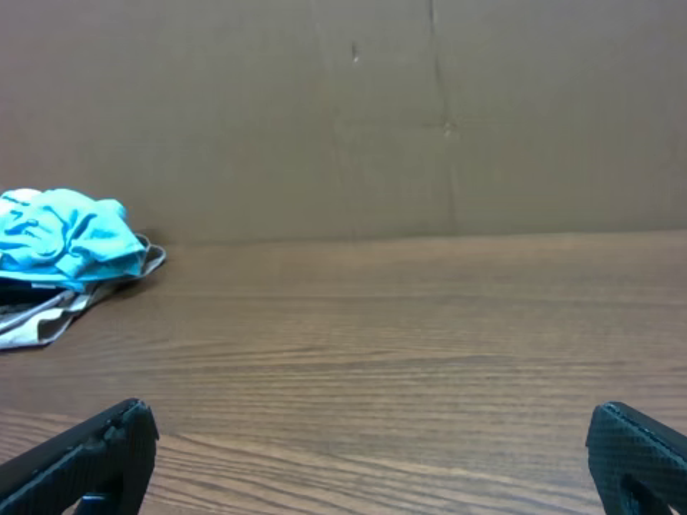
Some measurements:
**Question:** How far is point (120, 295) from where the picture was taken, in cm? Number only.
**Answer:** 65

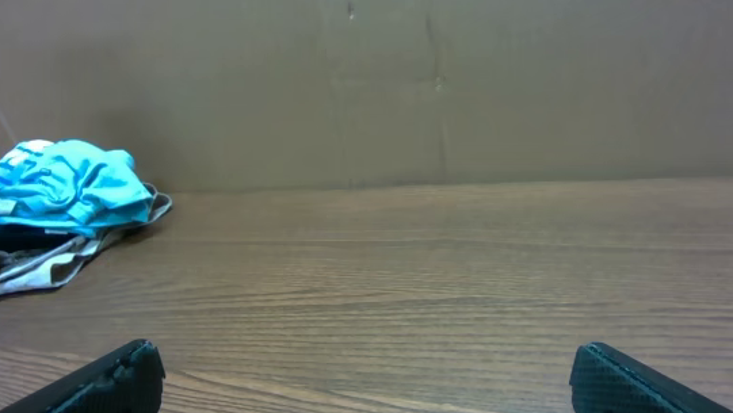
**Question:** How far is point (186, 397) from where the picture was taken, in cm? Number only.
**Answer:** 35

